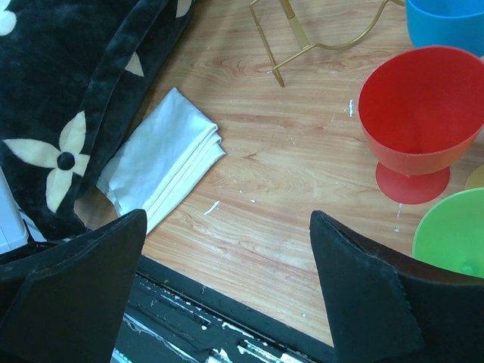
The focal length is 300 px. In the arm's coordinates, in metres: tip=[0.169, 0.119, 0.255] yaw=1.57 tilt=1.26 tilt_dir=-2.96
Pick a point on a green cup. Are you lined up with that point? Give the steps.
Green cup: pixel (449, 234)
Going straight down, the gripper lands at: (331, 258)
Error right in the picture ~ 0.110 m
Error up in the picture ~ 0.003 m
Picture right, in the arm's axes = (cos(yaw), sin(yaw)) = (cos(1.57), sin(1.57)) = (0.001, 1.000)
Picture up, in the arm's axes = (-sin(yaw), cos(yaw)) = (-1.000, 0.001)
Move = error right * picture right + error up * picture up = 0.110 * (0.001, 1.000) + 0.003 * (-1.000, 0.001) = (-0.003, 0.110) m
New position = tip + move = (0.169, 0.119) + (-0.003, 0.110) = (0.166, 0.229) m
Distance to move = sqrt((-0.003)**2 + 0.110**2) = 0.110 m
Lined up (within 0.02 m)? 0.110 >= 0.02, so no
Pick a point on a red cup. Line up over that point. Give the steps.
Red cup: pixel (420, 113)
Going straight down, the gripper lands at: (331, 258)
Error right in the picture ~ 0.111 m
Error up in the picture ~ 0.113 m
Picture right, in the arm's axes = (cos(yaw), sin(yaw)) = (cos(1.57), sin(1.57)) = (0.001, 1.000)
Picture up, in the arm's axes = (-sin(yaw), cos(yaw)) = (-1.000, 0.001)
Move = error right * picture right + error up * picture up = 0.111 * (0.001, 1.000) + 0.113 * (-1.000, 0.001) = (-0.113, 0.111) m
New position = tip + move = (0.169, 0.119) + (-0.113, 0.111) = (0.056, 0.230) m
Distance to move = sqrt((-0.113)**2 + 0.111**2) = 0.158 m
Lined up before the move (within 0.02 m)? 0.158 >= 0.02, so no
